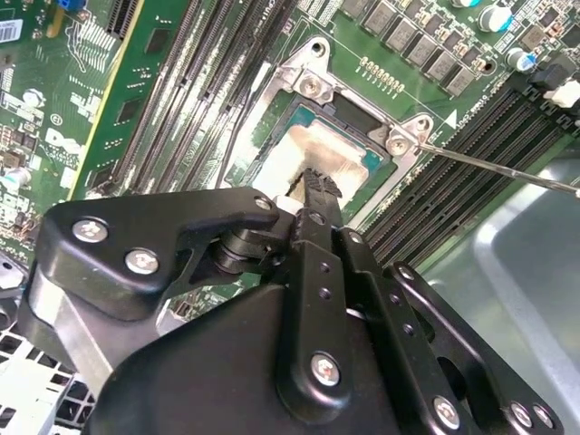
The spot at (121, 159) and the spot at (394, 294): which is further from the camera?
The spot at (121, 159)
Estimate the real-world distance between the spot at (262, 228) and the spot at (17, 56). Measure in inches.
About 5in
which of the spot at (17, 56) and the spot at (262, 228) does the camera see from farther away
The spot at (17, 56)
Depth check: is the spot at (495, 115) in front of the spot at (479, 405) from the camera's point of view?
Nope
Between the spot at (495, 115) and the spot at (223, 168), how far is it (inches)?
About 5in
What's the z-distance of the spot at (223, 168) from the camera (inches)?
About 7in
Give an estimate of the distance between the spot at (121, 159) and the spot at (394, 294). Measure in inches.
About 5in
